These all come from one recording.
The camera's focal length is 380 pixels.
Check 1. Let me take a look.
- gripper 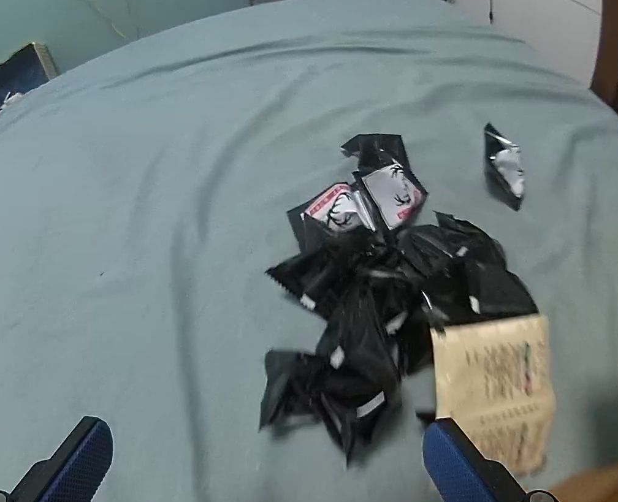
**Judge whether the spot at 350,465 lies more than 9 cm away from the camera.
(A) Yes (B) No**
(A)

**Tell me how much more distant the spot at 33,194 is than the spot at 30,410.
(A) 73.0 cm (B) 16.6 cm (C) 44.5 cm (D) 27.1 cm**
(B)

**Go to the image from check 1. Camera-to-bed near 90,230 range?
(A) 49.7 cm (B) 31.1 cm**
(B)

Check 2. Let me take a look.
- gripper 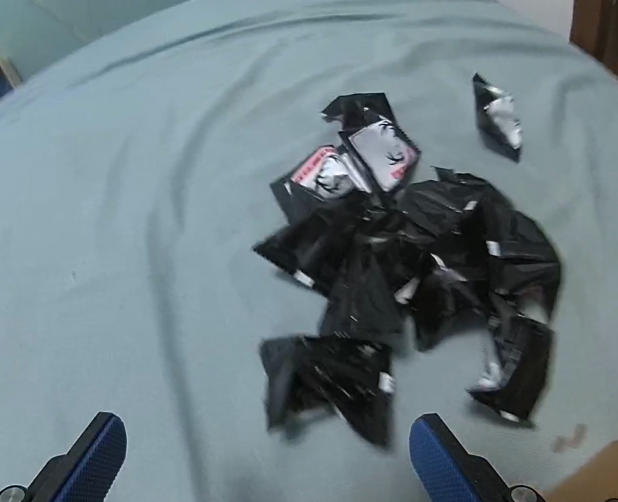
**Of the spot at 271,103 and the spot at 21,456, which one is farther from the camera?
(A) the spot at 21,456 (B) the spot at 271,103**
(B)

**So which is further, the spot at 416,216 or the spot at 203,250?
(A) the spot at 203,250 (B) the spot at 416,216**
(A)

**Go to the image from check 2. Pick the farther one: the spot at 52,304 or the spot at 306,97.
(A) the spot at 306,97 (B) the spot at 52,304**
(A)

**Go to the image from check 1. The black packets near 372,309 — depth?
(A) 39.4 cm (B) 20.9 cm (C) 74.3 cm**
(B)

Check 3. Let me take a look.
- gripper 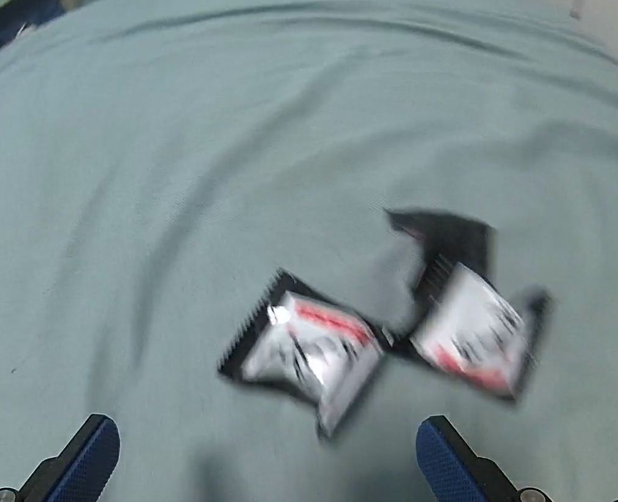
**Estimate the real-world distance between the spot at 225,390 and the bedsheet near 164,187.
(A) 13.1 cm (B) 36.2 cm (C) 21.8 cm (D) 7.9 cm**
(A)

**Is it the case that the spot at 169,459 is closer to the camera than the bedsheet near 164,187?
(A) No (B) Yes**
(B)

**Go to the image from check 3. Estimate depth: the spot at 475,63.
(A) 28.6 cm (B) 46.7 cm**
(A)

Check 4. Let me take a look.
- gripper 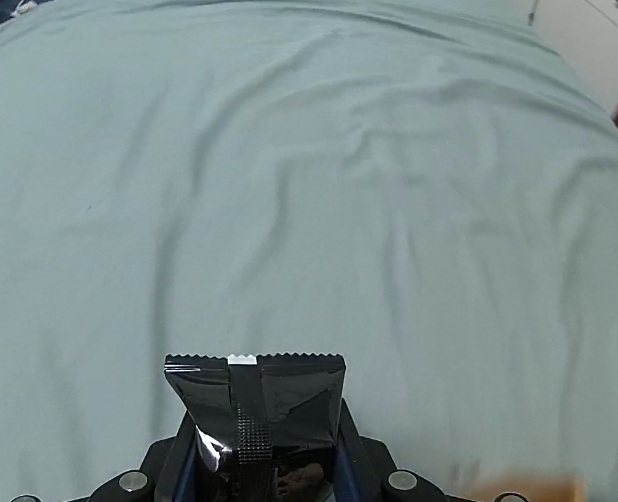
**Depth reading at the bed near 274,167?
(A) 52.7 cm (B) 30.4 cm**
(B)

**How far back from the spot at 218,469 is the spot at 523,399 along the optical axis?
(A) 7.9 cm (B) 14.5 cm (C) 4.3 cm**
(B)

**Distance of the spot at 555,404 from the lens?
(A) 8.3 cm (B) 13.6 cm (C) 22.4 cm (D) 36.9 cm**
(C)

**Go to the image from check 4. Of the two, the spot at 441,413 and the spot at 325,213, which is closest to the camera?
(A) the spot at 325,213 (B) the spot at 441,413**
(B)

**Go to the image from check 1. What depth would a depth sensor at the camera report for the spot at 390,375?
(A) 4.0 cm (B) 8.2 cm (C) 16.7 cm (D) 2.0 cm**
(C)

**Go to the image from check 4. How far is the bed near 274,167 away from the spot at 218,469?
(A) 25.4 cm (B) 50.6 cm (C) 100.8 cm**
(A)

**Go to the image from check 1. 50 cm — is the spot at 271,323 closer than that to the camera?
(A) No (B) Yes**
(B)

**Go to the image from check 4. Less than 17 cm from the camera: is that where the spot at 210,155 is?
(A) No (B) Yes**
(A)

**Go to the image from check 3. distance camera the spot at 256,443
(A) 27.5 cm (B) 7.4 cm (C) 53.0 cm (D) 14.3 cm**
(D)

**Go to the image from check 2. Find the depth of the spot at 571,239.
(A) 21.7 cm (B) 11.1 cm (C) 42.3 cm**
(A)

